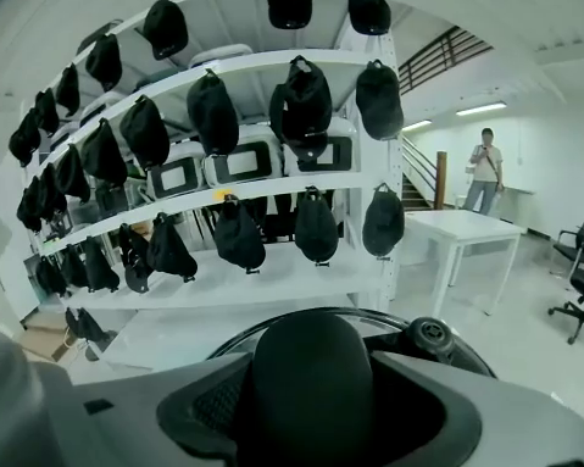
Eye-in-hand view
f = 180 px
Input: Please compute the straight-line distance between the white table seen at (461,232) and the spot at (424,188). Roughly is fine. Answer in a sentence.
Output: The distance separating the white table seen at (461,232) and the spot at (424,188) is roughly 359 centimeters.
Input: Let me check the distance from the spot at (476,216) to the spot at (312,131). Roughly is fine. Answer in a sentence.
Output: The 3D distance between the spot at (476,216) and the spot at (312,131) comes to 155 centimeters.
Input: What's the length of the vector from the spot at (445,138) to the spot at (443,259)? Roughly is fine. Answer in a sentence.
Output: The direct distance between the spot at (445,138) and the spot at (443,259) works out to 428 centimeters.
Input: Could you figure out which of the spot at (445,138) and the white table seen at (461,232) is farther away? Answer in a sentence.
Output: Seen from the camera, of the spot at (445,138) and the white table seen at (461,232) the further one is the spot at (445,138).
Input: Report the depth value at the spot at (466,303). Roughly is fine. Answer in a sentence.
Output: The range from the camera to the spot at (466,303) is 114 centimeters.
